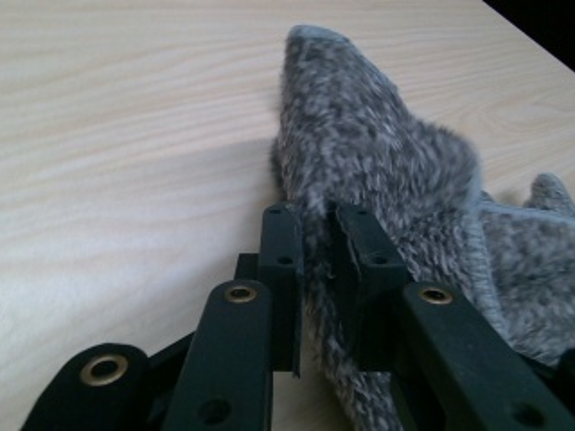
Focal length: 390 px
Input: Can you tell how far pixel 148,343 is from the camera (millimetres)?
Output: 135 mm
Input: Can you tell how far pixel 392,358 is from the camera (millimetres)?
Output: 79 mm
Input: Can you tell how far pixel 428,403 is from the camera (millimetres)?
Output: 66 mm
Input: Can you tell how far pixel 135,20 is from the camera (millimetres)?
Output: 243 mm
